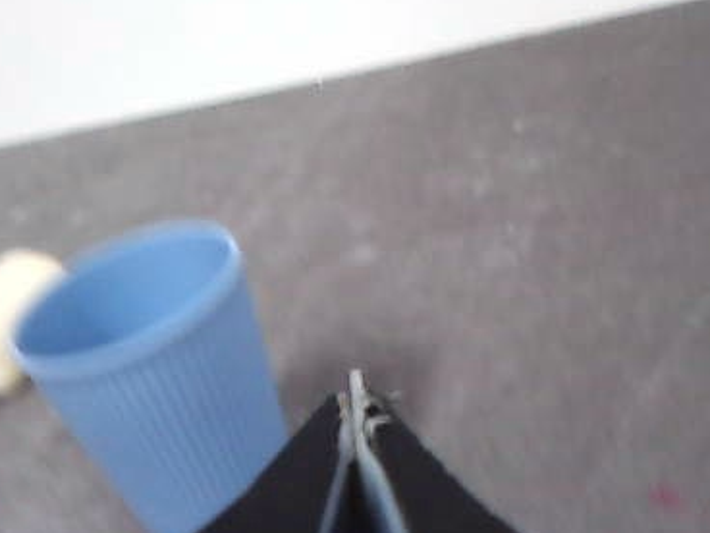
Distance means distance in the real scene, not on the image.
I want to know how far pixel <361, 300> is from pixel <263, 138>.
Looks like 306 mm.
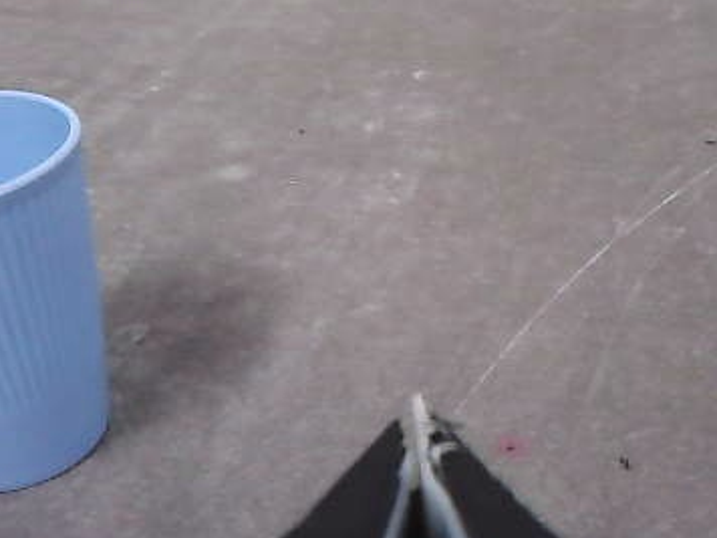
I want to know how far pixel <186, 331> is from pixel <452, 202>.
Looks like 147 mm.
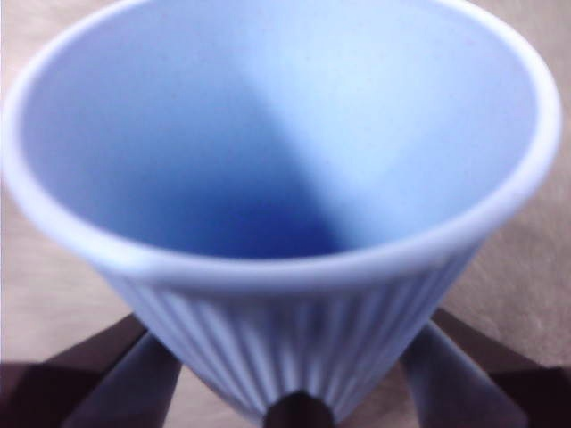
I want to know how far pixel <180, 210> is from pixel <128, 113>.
Looks like 29 mm.
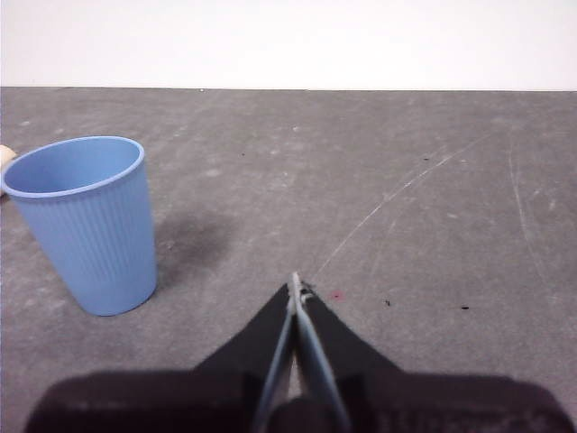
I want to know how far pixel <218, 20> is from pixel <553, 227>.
Looks like 585 mm.
